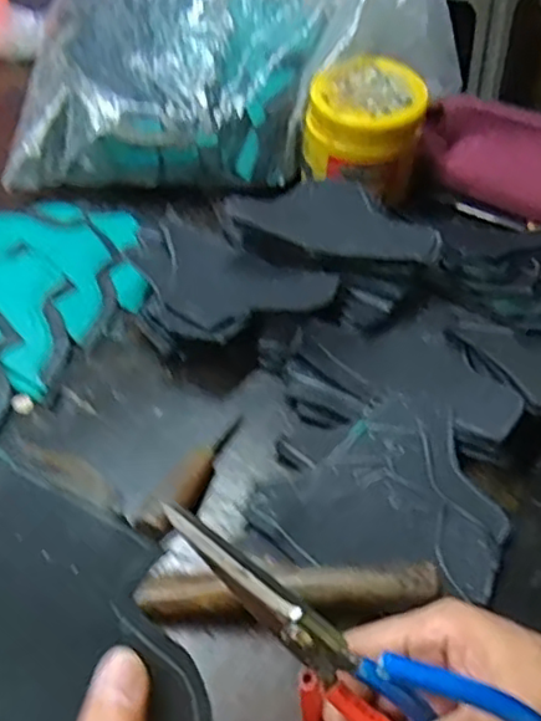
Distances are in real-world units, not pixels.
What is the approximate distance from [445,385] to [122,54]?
39.0 cm

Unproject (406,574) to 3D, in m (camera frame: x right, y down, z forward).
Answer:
(0.068, 0.108, 0.377)

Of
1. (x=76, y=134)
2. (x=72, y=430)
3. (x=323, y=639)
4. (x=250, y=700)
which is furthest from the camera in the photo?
(x=76, y=134)

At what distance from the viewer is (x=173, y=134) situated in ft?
2.044

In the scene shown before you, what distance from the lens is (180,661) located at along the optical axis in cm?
26.4

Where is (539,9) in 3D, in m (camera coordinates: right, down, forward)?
(0.742, -0.971, 2.128)

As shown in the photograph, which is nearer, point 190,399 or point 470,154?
point 190,399

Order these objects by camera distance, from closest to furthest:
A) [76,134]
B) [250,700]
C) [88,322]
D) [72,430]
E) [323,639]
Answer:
[323,639] < [250,700] < [72,430] < [88,322] < [76,134]

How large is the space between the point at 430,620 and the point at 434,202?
444 millimetres

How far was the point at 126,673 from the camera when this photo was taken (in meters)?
0.252

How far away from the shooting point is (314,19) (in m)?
0.652

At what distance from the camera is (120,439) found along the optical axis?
0.487 metres

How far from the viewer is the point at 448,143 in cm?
68.1

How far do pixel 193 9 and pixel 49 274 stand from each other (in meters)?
0.268

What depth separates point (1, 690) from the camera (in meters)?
0.251

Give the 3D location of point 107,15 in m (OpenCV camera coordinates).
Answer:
(-0.139, -0.295, 0.652)

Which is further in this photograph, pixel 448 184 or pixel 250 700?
pixel 448 184

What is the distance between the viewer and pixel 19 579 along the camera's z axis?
0.260 m

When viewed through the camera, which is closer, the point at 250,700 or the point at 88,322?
the point at 250,700

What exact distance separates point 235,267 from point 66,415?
15.9 cm

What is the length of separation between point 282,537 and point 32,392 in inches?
7.86

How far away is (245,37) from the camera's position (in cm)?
65.6

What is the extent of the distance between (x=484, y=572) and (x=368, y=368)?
15.1 centimetres
